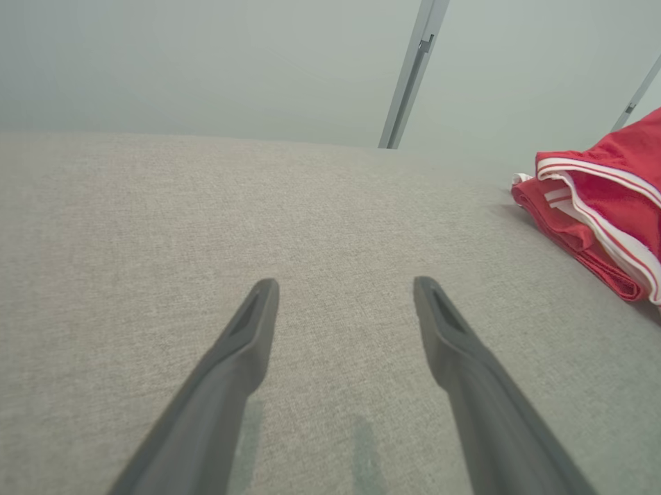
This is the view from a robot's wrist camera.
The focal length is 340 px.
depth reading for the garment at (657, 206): 27.5 cm
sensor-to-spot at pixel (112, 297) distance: 16.2 cm
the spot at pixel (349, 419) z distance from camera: 14.3 cm
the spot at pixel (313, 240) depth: 22.7 cm
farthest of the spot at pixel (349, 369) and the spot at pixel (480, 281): The spot at pixel (480, 281)
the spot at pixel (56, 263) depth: 17.1 cm
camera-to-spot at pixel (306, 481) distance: 12.4 cm
